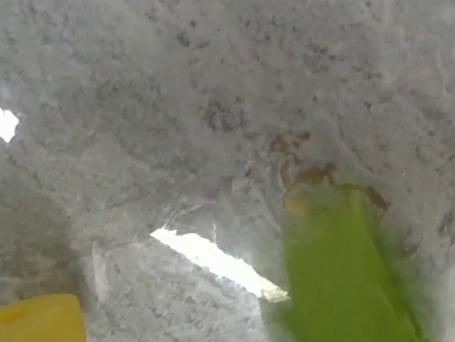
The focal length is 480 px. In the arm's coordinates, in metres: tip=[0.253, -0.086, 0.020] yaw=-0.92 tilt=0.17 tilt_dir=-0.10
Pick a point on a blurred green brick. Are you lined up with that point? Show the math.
Blurred green brick: at (356, 323)
Going straight down, the gripper lands at: (273, 293)
Gap right in the image ≈ 0.018 m
Gap up in the image ≈ -0.008 m
Image right, in the arm's axes = (cos(yaw), sin(yaw)) = (cos(-0.92), sin(-0.92)) = (0.606, -0.796)
Image up, in the arm's axes = (-sin(yaw), cos(yaw)) = (0.796, 0.606)
Move = gap right · image right + gap up · image up = 0.018 · (0.606, -0.796) + (-0.008) · (0.796, 0.606) = (0.005, -0.019) m
Target = tip + move = (0.253, -0.086) + (0.005, -0.019) = (0.258, -0.105) m
Distance to move = √(0.005² + (-0.019)²) = 0.01965 m
Lined up (within 0.02 m)? 0.01965 < 0.02, so yes
